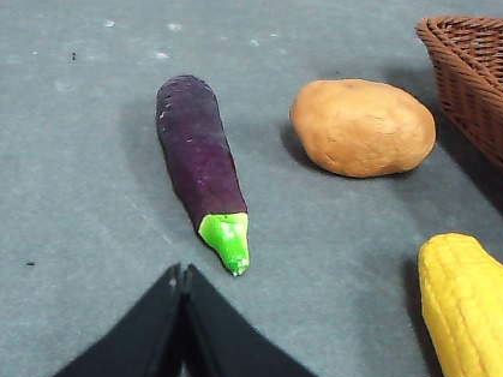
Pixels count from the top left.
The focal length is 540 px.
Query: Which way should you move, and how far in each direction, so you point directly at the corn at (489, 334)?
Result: Jog 12.1 centimeters to the right and 6.4 centimeters down.
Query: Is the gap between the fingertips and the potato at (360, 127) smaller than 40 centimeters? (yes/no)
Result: Yes
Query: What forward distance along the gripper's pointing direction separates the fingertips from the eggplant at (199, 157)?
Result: Approximately 17.8 centimeters.
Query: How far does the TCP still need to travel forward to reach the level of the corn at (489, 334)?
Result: The corn at (489, 334): 6.6 centimeters.
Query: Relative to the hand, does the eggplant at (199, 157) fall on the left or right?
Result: Easy: right.
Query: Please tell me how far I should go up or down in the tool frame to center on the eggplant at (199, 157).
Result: The up/down offset of the eggplant at (199, 157) from the tool axis, in the end effector's frame, is 2.9 centimeters down.
